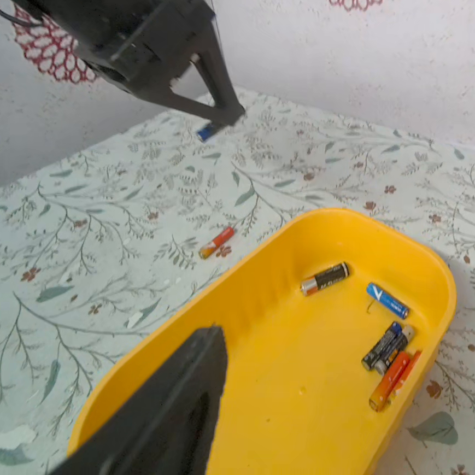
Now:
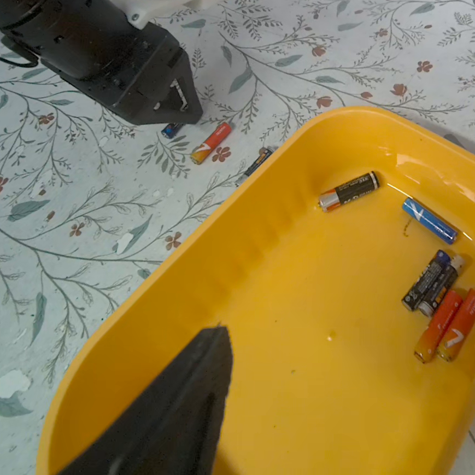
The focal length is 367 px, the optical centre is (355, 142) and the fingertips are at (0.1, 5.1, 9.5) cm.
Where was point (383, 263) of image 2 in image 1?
[349, 333]
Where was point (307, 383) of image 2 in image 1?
[279, 429]
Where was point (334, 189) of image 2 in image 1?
[313, 276]
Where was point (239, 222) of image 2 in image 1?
[236, 290]
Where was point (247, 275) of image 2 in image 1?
[237, 341]
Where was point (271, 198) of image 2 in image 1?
[261, 279]
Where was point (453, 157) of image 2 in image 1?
[404, 245]
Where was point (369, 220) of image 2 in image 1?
[340, 301]
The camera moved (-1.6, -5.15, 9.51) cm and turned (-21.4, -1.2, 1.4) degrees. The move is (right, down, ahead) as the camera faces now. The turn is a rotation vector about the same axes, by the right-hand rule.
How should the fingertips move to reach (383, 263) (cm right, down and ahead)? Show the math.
Match in image 1: (349, 333)
Lens distortion: small, but non-square pixels can throw off triangulation
Depth by eye ≈ 26.3 cm
Right of the camera ≈ 2.1 cm
Down from the camera ≈ 8.1 cm
Offset = (right, down, depth) − fingertips = (2.1, 8.1, 26.3) − (0.1, 5.1, 9.5) = (2.0, 3.0, 16.8) cm
If I closed now, would that point be between the fingertips? no
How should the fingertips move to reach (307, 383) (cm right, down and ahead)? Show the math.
Match in image 1: (279, 429)
Lens distortion: small
Corrected for the turn = (279, 429) rotated by (21.4, 1.2, -1.4) degrees = (304, 252)
Disparity in y = 252 − 383 = -131 px
Pixels from centre = 252 − 142 = 110 px
Depth = (focal length × move down − pixels from centre × move ahead) ÷ disparity = (367 × (-5.15) − 110 × 9.51) ÷ (-131) = (-1890.05 − 1046.1) ÷ (-131) = -2936.15 ÷ (-131) = 22.4 cm
Right of the camera ≈ -2.9 cm
Down from the camera ≈ 13.8 cm
Offset = (right, down, depth) − fingertips = (-2.9, 13.8, 22.4) − (0.1, 5.1, 9.5) = (-3.0, 8.7, 12.9) cm
If I closed now, would that point be between the fingertips? no
